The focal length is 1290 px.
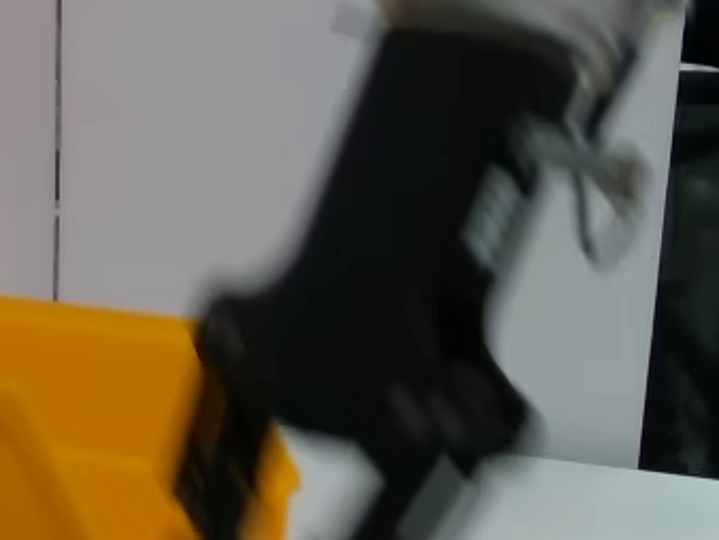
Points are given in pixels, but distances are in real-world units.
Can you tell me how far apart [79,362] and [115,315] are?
2.4 centimetres

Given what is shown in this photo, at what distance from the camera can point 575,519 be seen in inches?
26.74

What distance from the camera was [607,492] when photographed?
0.731 m

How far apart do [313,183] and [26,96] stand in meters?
0.185

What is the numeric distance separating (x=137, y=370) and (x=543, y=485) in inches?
11.97

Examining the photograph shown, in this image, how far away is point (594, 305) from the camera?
0.801 m

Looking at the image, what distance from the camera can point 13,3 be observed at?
82.7 cm

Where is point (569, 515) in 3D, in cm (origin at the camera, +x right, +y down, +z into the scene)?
(11.2, 13.2, 68.3)

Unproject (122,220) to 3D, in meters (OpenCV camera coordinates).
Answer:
(-0.155, -0.032, 0.878)

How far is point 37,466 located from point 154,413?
0.420 ft

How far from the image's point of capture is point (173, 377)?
51.9 centimetres

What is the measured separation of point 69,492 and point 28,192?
0.494m

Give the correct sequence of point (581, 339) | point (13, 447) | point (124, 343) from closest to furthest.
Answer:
point (13, 447) < point (124, 343) < point (581, 339)

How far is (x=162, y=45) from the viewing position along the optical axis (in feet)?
2.806

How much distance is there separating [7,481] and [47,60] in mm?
513

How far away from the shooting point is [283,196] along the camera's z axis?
847 mm

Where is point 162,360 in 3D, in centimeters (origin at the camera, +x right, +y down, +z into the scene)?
(-7.7, 3.6, 51.9)

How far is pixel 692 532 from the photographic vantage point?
66.7 cm

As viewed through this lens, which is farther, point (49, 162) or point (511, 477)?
point (49, 162)

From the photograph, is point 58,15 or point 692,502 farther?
point 58,15

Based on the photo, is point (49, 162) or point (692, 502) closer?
point (692, 502)

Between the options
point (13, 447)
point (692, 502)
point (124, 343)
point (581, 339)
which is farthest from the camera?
point (581, 339)

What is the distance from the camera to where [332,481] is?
2.395 feet
